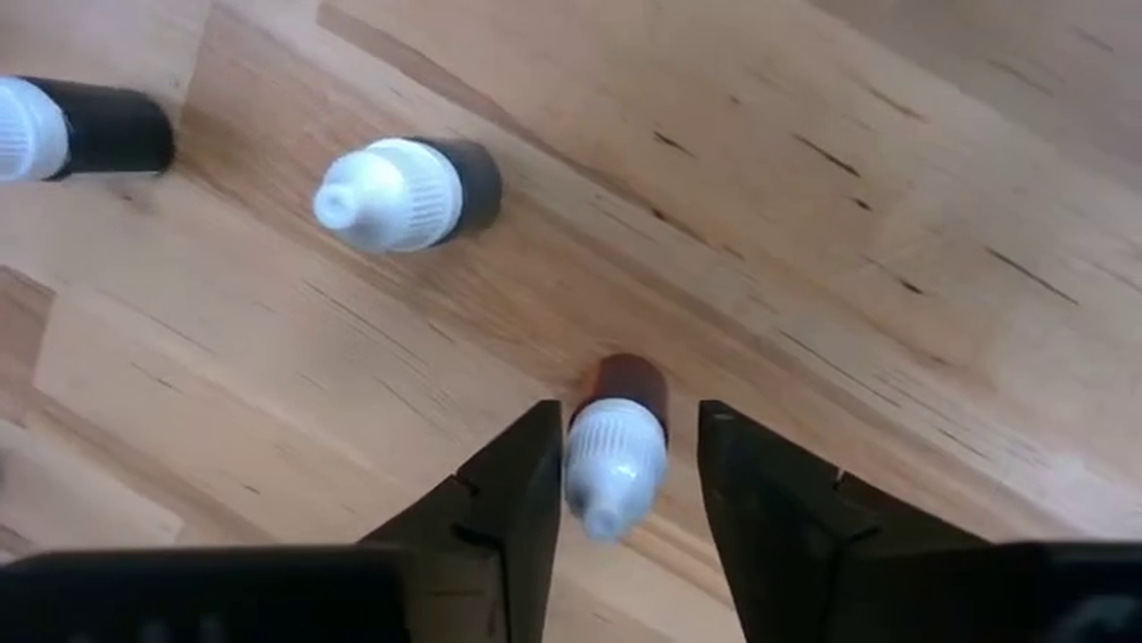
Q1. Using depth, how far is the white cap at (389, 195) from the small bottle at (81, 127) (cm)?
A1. 7.5 cm

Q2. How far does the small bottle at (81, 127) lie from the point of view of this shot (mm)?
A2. 106 mm

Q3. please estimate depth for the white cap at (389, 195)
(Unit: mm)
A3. 79 mm

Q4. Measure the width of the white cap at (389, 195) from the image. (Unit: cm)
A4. 1.7 cm

